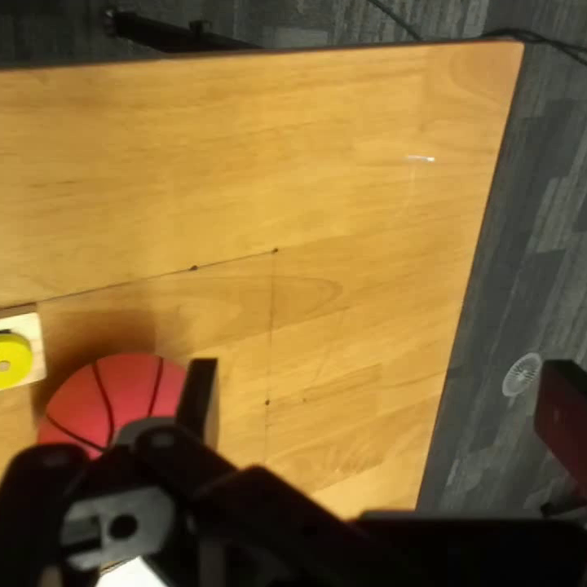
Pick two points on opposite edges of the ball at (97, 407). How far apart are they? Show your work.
True size ≈ 9.8 cm
Edge pixels: (38, 437), (179, 366)
Size in the image = √((179 - 38)² + (437 - 366)²) = 158 px
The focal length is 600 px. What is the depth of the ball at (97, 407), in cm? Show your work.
Distance from the camera = focal length × true size / size in the image = 600 × 9.8 / 158 = 37.2 cm
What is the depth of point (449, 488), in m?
2.672
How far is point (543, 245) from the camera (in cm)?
214.8
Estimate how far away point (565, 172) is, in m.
2.014
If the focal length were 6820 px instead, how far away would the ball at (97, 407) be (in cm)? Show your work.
Distance from the camera = focal length × true size / size in the image = 6820 × 9.8 / 158 = 423.0 cm
